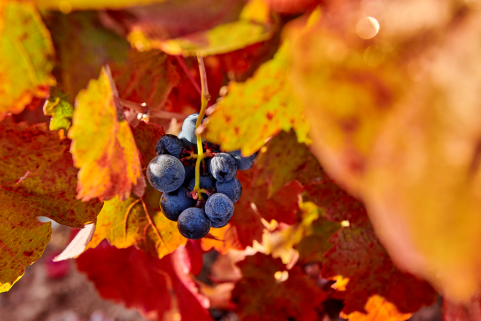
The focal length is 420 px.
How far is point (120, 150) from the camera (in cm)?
14.0
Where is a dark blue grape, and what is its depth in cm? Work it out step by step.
Pixel: (165, 173)
Endpoints: (148, 163), (182, 182)
Span in pixels = sqrt((182 - 148)^2 + (182 - 163)^2) = 39 px
Physical span: about 1.4 cm
Distance from the camera = focal length * physical span / span in pixels = 420 * 1.4 / 39 = 15.1 cm
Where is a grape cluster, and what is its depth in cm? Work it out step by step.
Pixel: (183, 181)
Endpoints: (182, 124), (214, 227)
Span in pixels = sqrt((214 - 182)^2 + (227 - 124)^2) = 108 px
Physical span: about 4.2 cm
Distance from the camera = focal length * physical span / span in pixels = 420 * 4.2 / 108 = 16.3 cm
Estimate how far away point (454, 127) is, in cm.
10.0
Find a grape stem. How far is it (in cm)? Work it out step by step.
Pixel: (198, 123)
Endpoints: (199, 199), (201, 53)
Span in pixels = sqrt((201 - 199)^2 + (199 - 53)^2) = 146 px
Physical span: about 5.3 cm
Distance from the camera = focal length * physical span / span in pixels = 420 * 5.3 / 146 = 15.2 cm
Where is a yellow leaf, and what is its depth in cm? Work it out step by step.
Pixel: (102, 143)
Endpoints: (102, 68), (110, 198)
Span in pixels = sqrt((110 - 102)^2 + (198 - 68)^2) = 130 px
Physical span: about 4.2 cm
Distance from the camera = focal length * physical span / span in pixels = 420 * 4.2 / 130 = 13.6 cm
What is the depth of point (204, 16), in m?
0.118
